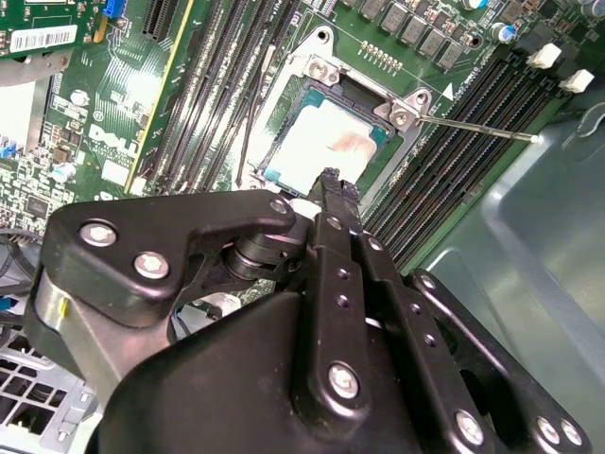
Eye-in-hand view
[request] Nearer to camera: point (602,218), or point (88,272)?
[reply] point (88,272)
[request] what depth is point (419,102) at
No need to be exact. Spell it out.
[reply] eighteen centimetres
[request] Give the depth of point (244,71) relative to the camera. No need to be exact. Spell it out.
[reply] eighteen centimetres
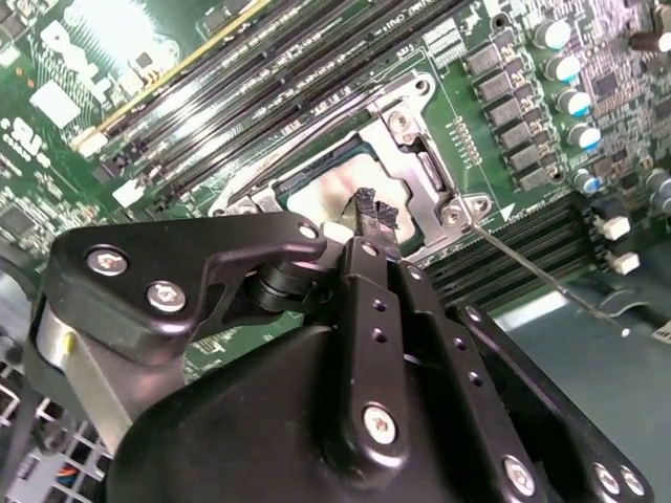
[request] Nearer to camera: point (482,42), or point (110,279)?
[reply] point (110,279)
[request] what depth is point (440,315) at
No need to be exact. Spell it out.
[reply] ten centimetres
[request] Give the depth of point (537,197) relative to the camera. No need to be exact. Spell it out.
[reply] seventeen centimetres
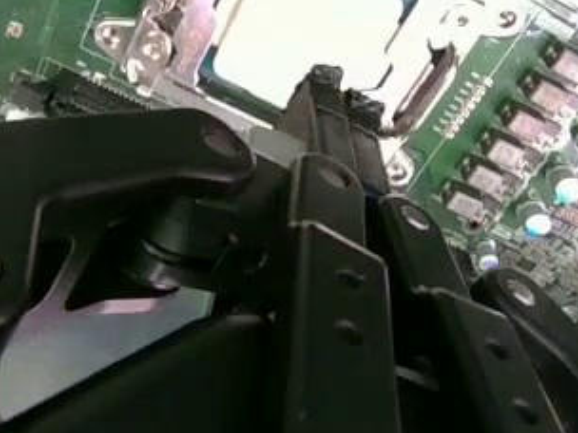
[request] Nearer to camera: point (305,29), or point (550,428)?
[reply] point (550,428)
[request] what depth is point (535,223) at
No need to be exact. Spell it out.
[reply] twenty-three centimetres
[request] Give the depth of point (299,116) relative to the camera. No need to be exact. Spell it out.
[reply] fifteen centimetres
